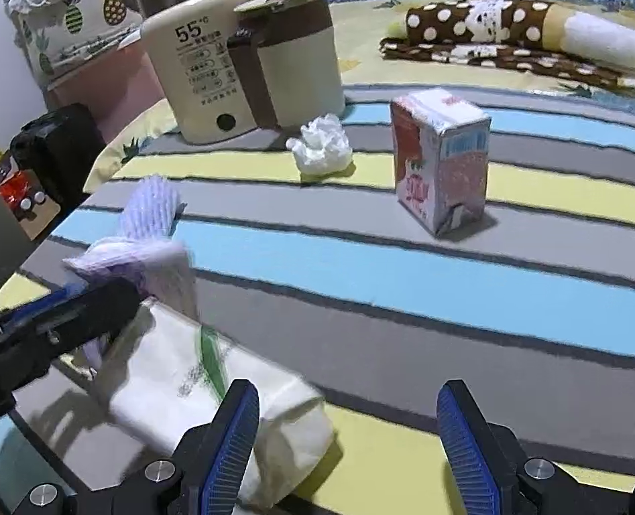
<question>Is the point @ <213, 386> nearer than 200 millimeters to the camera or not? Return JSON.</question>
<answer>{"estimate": true}</answer>
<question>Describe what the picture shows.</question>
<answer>Black gripper fingers with blue ridged pads reach over a striped cloth surface holding a small carton, a crumpled white tissue, a white packet, a purple knitted item and a cream container with a brown handle.</answer>
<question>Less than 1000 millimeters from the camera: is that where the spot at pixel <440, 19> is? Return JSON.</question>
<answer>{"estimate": true}</answer>
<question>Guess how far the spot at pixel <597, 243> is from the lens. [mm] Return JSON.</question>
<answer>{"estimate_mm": 202}</answer>
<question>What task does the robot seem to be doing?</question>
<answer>Picking up or tidying items</answer>
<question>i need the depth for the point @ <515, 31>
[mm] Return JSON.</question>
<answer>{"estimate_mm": 574}</answer>
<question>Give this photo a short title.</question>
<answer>Gripper above a striped surface</answer>
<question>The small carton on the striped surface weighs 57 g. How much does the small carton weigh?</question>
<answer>The small carton weighs 57 g.</answer>
